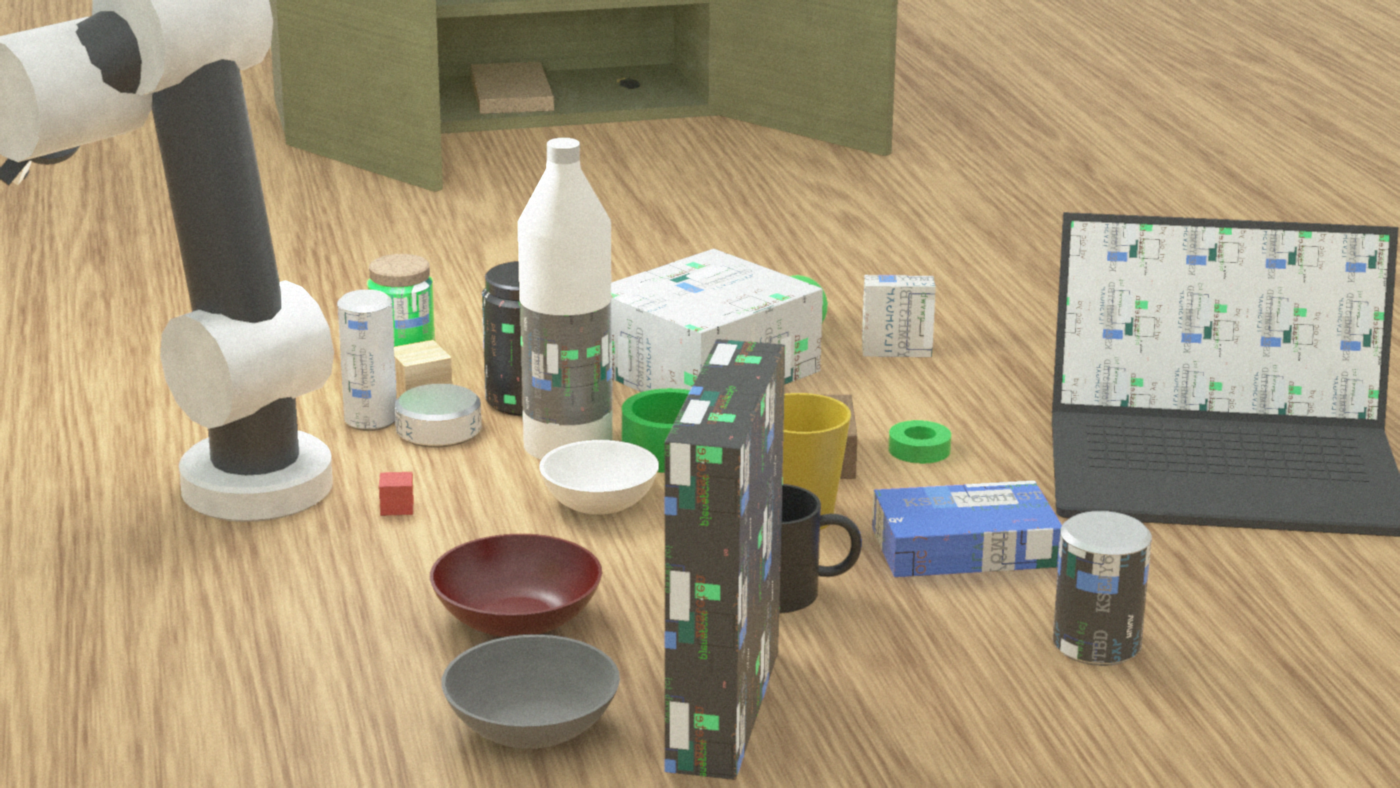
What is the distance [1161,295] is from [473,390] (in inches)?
27.94

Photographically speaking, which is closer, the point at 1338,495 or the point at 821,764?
the point at 821,764

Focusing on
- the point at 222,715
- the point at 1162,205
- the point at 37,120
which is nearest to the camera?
the point at 222,715

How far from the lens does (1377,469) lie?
231.7 cm

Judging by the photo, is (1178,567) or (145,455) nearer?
(1178,567)

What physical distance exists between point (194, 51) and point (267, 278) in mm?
219

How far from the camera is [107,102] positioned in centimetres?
210.4

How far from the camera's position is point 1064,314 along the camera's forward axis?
242.7 centimetres

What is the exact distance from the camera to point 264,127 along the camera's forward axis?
10.894ft

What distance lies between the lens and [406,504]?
2236mm

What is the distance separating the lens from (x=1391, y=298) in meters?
2.39

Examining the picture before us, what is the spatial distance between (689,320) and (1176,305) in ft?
1.60

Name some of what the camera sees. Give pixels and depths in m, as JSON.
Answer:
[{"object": "box", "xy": [898, 316], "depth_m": 2.574}]

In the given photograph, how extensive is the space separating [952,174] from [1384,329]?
0.87 meters

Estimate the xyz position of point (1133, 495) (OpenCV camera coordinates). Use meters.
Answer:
(0.407, 0.095, 2.262)

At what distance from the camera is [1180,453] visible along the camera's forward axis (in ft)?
7.69

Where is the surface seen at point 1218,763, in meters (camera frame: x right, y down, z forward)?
(0.400, 0.285, 1.861)

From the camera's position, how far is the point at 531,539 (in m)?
2.11
